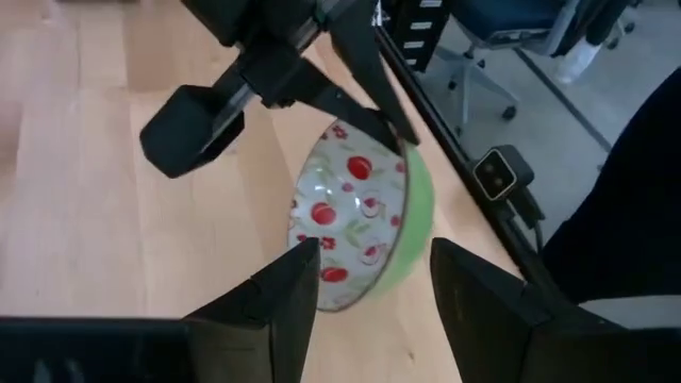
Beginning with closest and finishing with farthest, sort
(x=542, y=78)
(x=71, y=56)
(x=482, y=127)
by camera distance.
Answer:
(x=71, y=56)
(x=482, y=127)
(x=542, y=78)

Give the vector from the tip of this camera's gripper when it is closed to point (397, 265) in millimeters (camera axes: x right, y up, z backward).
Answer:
(17, -17, -67)

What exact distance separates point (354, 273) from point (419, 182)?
86 mm

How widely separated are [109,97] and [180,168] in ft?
0.929

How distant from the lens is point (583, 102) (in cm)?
205.1

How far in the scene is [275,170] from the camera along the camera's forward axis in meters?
0.362

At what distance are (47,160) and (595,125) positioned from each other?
2.378 metres

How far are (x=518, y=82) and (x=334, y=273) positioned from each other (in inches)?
86.97

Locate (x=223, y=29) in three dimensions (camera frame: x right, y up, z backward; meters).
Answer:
(-0.056, 0.079, -0.162)

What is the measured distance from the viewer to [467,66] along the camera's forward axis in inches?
69.72

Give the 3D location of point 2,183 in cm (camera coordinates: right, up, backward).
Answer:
(-30.2, 1.1, -30.2)

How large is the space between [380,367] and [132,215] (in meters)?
0.252

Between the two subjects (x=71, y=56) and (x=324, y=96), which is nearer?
(x=324, y=96)

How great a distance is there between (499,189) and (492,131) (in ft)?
5.071

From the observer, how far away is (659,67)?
2.456 metres

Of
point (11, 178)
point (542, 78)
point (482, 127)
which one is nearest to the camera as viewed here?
point (11, 178)

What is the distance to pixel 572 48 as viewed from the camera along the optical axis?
1455 millimetres

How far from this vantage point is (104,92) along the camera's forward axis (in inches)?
14.93

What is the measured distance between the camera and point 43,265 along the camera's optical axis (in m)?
0.272

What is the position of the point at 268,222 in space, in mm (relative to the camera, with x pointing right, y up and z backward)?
(-71, -26, -328)

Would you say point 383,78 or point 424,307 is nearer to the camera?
point 383,78

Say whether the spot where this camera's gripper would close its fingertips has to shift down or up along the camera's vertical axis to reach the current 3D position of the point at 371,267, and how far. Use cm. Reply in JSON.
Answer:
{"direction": "down", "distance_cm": 2.8}

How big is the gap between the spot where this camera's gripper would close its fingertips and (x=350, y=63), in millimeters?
105

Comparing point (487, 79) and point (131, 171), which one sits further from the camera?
point (487, 79)

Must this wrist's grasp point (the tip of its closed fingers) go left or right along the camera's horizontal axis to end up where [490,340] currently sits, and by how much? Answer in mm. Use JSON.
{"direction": "right", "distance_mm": 21}

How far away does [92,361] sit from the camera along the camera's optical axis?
35mm

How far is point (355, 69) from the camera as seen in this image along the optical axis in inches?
6.81
